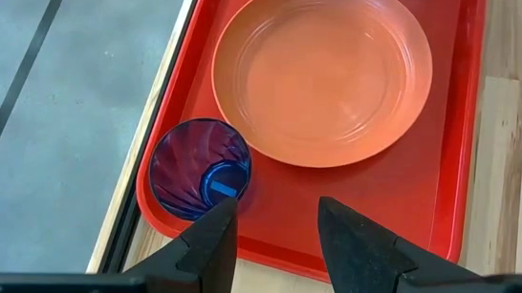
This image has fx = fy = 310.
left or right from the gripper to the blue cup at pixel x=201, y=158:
left
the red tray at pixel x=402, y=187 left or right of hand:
right
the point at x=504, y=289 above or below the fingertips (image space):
below
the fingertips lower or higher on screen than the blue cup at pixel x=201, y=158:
lower
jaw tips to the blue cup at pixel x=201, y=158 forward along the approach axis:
22.2 cm
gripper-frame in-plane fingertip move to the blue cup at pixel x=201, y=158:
6.9 cm to the left, then 6.1 cm down
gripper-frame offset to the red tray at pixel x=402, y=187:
15.5 cm to the right, then 9.2 cm down, then 21.6 cm forward
